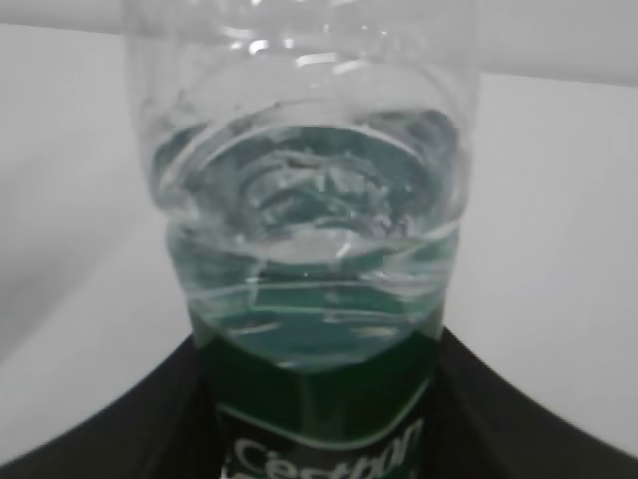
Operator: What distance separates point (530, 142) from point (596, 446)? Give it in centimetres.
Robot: 33.3
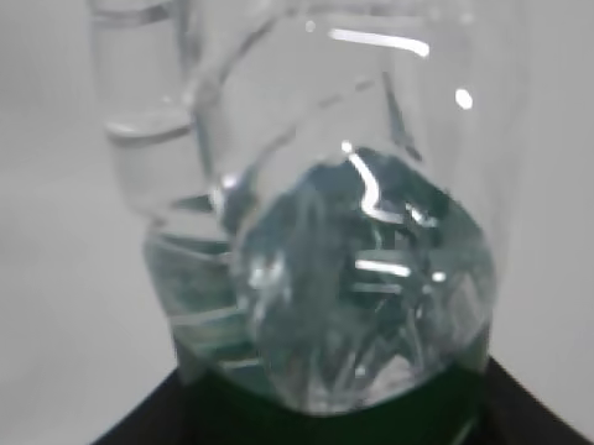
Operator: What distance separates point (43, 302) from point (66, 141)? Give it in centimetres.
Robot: 7.0
